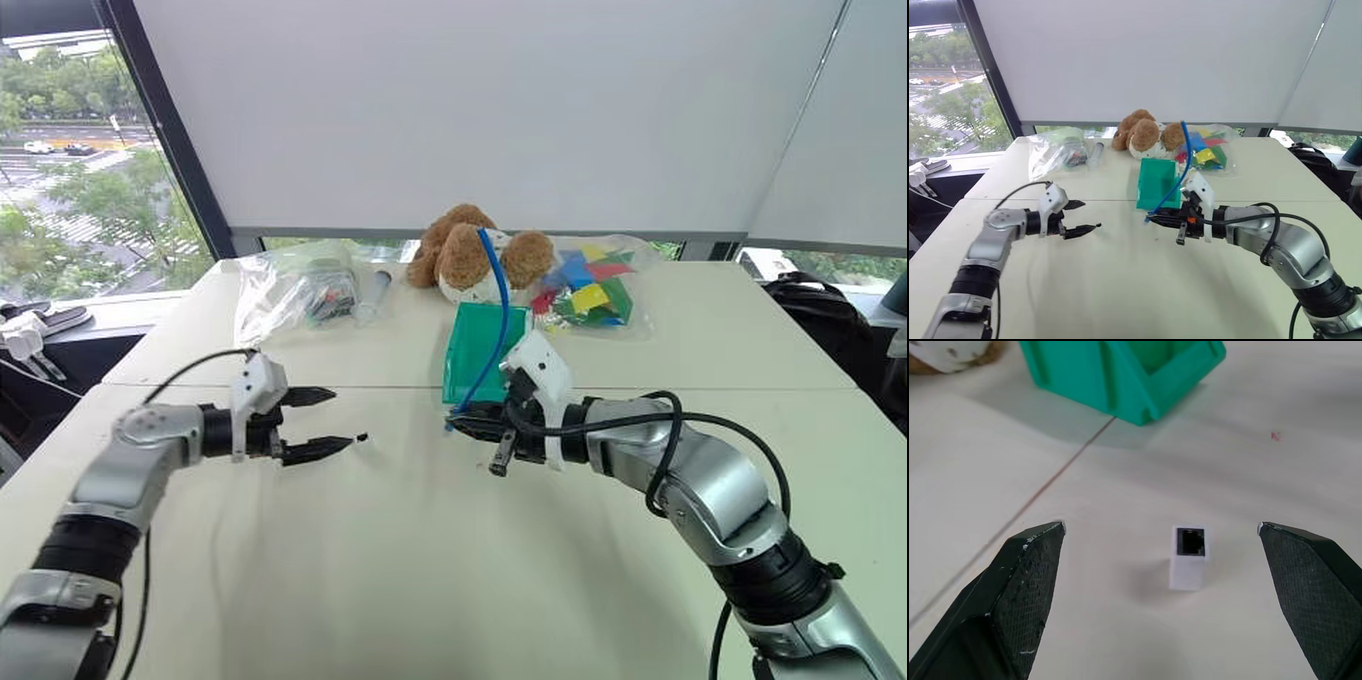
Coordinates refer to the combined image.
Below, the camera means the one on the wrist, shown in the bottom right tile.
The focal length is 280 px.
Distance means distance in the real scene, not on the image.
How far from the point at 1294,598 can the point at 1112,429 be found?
204 millimetres

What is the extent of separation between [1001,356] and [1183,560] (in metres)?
0.362

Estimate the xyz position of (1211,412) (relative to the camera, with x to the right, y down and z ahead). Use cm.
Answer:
(6.9, -9.0, 25.4)

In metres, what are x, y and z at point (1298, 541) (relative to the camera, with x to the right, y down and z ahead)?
(0.047, 0.009, 0.079)

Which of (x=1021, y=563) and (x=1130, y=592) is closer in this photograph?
(x=1021, y=563)

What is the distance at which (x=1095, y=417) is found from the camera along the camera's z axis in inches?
10.13

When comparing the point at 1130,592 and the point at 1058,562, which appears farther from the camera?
the point at 1130,592

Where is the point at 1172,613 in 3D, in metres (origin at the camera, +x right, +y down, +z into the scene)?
(0.019, 0.053, 0.144)

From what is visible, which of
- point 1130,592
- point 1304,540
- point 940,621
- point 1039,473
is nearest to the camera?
point 940,621

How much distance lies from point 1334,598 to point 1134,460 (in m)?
0.177

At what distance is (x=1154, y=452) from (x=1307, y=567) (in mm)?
169

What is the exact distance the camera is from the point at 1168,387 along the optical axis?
0.713 feet

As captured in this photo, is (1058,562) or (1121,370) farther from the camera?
(1121,370)

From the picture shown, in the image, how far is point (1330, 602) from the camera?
0.065 m

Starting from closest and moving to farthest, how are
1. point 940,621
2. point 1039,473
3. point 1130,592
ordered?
1. point 940,621
2. point 1130,592
3. point 1039,473

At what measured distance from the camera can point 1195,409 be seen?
0.258 m

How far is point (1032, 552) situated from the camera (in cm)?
7.3

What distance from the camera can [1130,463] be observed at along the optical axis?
221 millimetres

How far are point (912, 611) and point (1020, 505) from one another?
87 mm

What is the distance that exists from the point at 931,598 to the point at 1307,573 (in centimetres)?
18.9

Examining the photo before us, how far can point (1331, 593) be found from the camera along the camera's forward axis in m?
0.065

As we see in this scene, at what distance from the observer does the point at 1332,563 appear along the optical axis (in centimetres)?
6.8

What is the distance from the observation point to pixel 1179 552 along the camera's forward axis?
0.128 m
